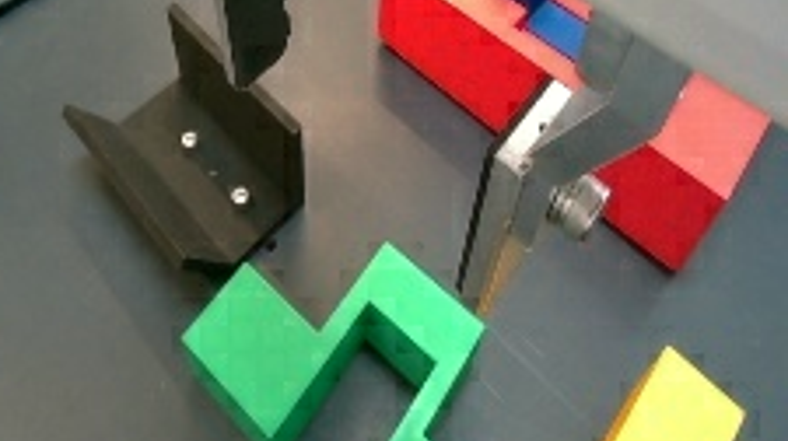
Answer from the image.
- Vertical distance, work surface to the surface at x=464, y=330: 3 cm
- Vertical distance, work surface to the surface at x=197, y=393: 0 cm
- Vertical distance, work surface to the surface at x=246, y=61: 14 cm
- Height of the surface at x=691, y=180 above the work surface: 5 cm
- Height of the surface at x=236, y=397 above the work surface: 3 cm
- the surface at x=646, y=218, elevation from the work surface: 2 cm
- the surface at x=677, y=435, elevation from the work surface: 4 cm
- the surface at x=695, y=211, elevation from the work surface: 4 cm
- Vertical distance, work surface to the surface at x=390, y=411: 0 cm
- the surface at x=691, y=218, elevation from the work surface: 4 cm
